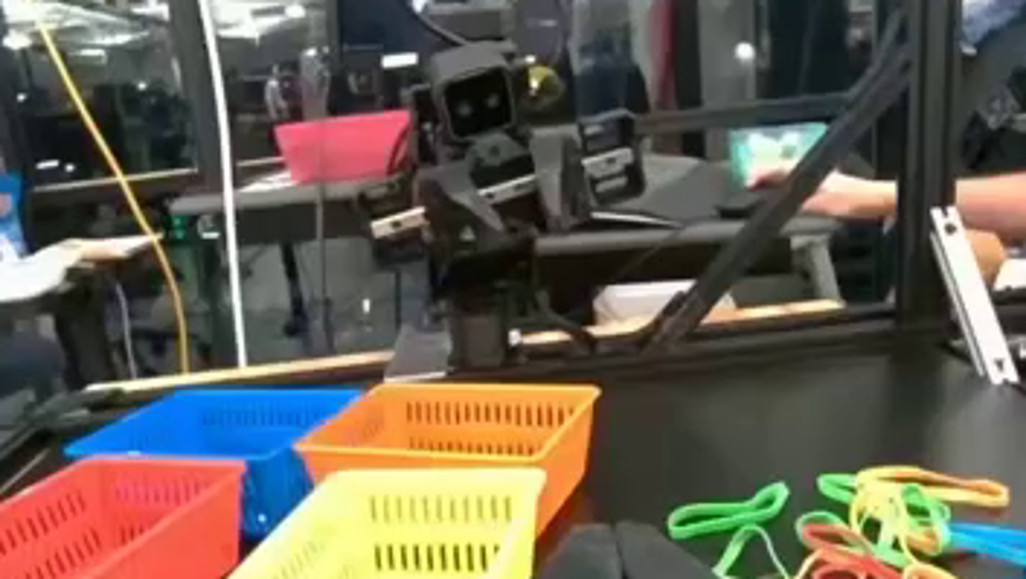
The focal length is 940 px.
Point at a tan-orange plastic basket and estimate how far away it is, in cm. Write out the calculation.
Location: (417, 423)
Endpoints: (347, 410), (586, 463)
Size in pixels = √((586 − 347)² + (463 − 410)²) = 245 px
True size ≈ 15.7 cm
Depth = focal length × true size / size in pixels = 940 × 15.7 / 245 = 60.2 cm
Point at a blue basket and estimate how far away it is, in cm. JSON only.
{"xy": [204, 423], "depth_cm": 65.3}
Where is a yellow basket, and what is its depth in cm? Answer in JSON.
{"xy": [385, 574], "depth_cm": 48.1}
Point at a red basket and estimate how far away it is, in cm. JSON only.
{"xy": [62, 525], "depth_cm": 51.8}
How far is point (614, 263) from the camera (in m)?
1.026
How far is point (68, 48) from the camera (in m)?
3.360
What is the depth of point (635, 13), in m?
3.511
